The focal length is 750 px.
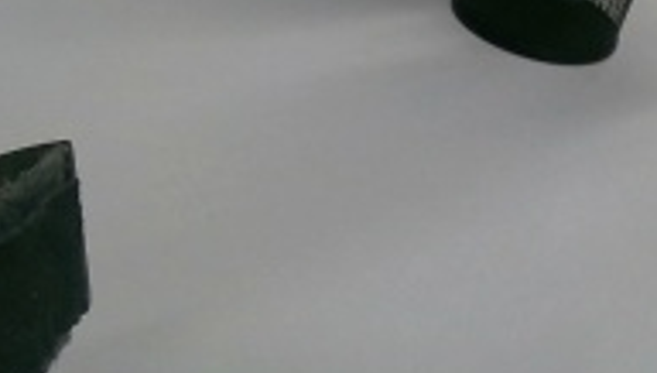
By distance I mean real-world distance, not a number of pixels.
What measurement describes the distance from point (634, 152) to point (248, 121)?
0.151 m

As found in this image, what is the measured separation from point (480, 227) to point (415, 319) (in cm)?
4.7

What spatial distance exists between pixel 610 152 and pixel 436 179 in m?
0.080

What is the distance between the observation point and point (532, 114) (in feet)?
0.968

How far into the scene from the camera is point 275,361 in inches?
7.50

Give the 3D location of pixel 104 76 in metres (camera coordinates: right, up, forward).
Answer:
(-0.079, 0.039, 0.267)

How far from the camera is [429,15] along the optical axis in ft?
1.132

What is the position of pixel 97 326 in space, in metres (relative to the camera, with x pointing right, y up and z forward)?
(-0.056, -0.034, 0.190)

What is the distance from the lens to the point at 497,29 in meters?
0.327

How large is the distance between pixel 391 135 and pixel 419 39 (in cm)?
7.4

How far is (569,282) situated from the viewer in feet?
0.744

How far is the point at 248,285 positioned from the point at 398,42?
153mm

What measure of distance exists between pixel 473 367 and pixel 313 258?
2.14 inches

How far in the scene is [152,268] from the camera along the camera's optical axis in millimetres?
206

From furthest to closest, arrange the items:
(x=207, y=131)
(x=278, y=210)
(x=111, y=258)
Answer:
1. (x=207, y=131)
2. (x=278, y=210)
3. (x=111, y=258)

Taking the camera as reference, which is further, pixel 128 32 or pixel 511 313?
pixel 128 32

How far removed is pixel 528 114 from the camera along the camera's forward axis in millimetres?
295

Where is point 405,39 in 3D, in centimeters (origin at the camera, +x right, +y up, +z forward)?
(3.4, 6.5, 32.2)

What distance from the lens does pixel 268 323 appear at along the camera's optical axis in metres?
0.198

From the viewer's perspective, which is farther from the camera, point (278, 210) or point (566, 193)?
point (566, 193)

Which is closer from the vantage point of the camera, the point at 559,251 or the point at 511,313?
the point at 511,313

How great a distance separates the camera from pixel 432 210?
242 millimetres

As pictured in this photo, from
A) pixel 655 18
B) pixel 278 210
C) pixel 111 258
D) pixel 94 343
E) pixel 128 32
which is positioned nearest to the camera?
pixel 94 343
